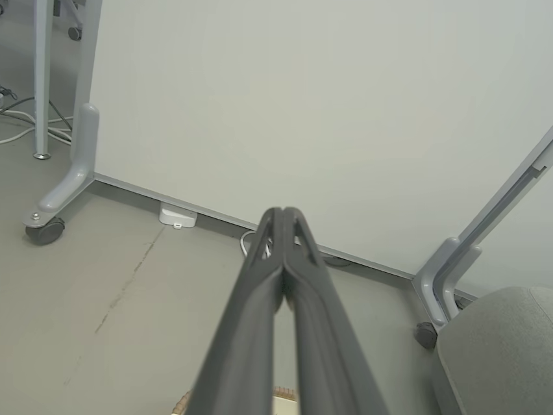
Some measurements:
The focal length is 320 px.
Comparing point (x=490, y=349) and point (x=413, y=80), the more distant object is point (x=413, y=80).
Point (x=491, y=164) sits 73 centimeters from the camera.
In camera coordinates, point (x=211, y=54) has a depth of 63 centimeters.
Measured from the camera, point (x=522, y=275) is 91 centimeters away.
Point (x=413, y=80) lies at a distance from point (x=522, y=275) of about 71 centimeters.
The camera depth at point (x=298, y=156) is 74 centimeters.
Point (x=32, y=345) sits 52 centimeters from the camera.
